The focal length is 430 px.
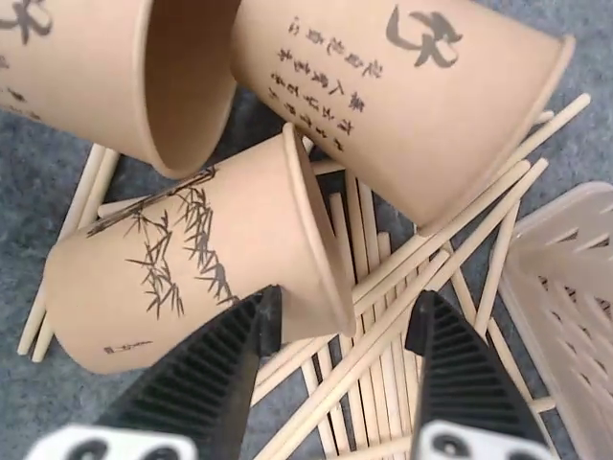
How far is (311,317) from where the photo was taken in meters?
0.126

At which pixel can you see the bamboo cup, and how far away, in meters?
[181,277], 0.122 meters

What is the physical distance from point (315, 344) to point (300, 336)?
2.10 inches

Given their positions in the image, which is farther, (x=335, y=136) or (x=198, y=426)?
(x=335, y=136)

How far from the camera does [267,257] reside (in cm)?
11.7

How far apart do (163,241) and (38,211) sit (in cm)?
8.3

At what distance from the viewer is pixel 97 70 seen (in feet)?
0.340

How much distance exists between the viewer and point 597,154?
204mm

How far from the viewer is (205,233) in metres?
0.122

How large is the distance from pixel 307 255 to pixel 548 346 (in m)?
0.142

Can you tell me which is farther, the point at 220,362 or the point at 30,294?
the point at 30,294

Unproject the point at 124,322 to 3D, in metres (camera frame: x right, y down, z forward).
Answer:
(-0.056, 0.027, 0.127)

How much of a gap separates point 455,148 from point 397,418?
145 millimetres

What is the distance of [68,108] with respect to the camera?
0.115m

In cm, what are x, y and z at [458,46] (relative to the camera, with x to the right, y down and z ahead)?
(3.3, -4.3, 10.1)

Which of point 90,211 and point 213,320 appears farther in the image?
point 90,211

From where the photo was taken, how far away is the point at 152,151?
0.380 ft

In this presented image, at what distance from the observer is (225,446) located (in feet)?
0.278
